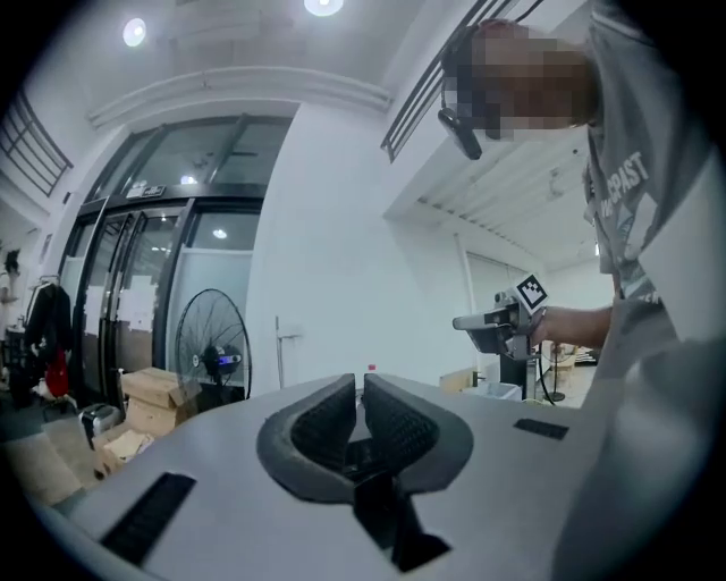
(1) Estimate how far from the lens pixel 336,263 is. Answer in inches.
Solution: ~54.5 in
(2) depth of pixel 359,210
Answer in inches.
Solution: ~62.2 in
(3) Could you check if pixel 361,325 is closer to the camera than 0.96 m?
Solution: No
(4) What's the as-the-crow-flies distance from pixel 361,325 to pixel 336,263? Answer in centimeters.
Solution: ~53.7 cm
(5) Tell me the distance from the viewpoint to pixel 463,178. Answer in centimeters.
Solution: ~139.8 cm
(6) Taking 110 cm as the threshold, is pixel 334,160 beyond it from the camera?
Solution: Yes
